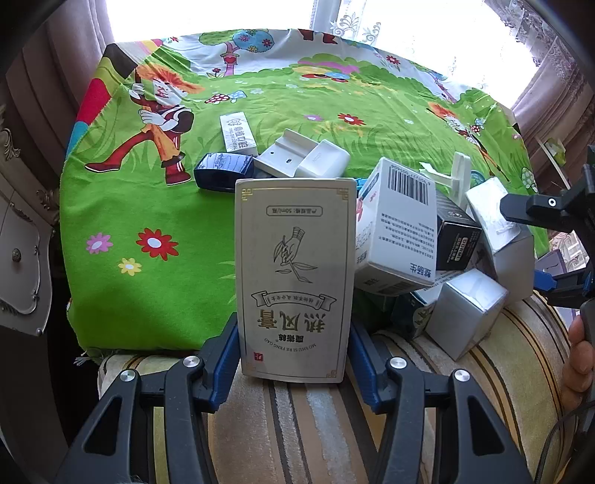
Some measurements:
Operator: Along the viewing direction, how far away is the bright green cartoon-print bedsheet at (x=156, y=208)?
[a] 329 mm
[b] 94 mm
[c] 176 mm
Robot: c
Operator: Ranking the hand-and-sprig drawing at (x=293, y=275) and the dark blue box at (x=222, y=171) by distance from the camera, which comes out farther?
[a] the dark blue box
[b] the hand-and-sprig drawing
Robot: a
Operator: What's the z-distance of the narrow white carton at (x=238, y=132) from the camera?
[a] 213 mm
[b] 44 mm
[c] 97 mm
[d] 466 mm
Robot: a
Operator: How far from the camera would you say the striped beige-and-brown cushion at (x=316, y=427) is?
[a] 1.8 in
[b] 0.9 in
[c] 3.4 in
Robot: c
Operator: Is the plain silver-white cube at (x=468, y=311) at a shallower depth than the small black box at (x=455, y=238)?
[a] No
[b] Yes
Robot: b
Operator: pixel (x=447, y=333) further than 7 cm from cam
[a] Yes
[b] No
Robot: a
